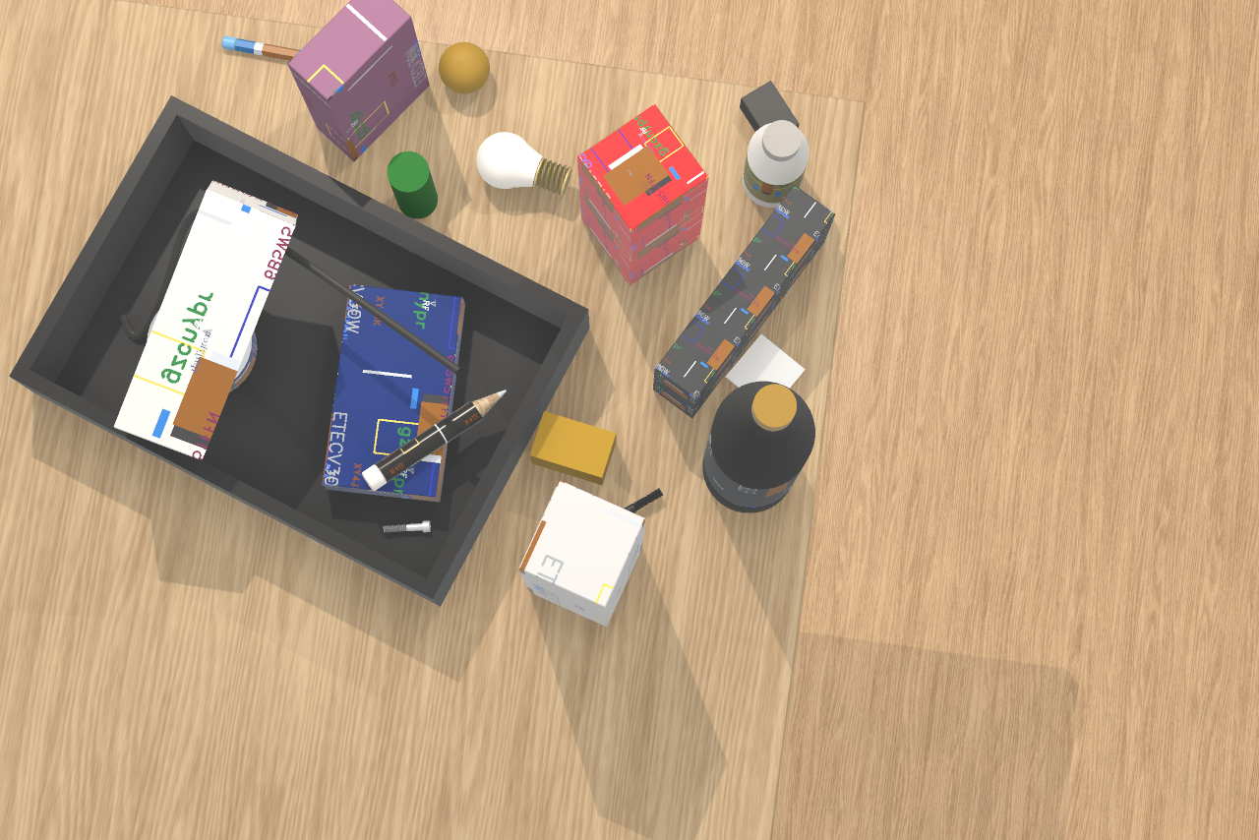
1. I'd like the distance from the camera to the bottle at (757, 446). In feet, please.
5.1
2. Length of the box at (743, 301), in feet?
0.7
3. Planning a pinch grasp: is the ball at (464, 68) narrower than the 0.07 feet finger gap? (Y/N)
N.
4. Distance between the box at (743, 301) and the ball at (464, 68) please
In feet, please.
1.0
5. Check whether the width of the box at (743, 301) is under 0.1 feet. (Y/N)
N.
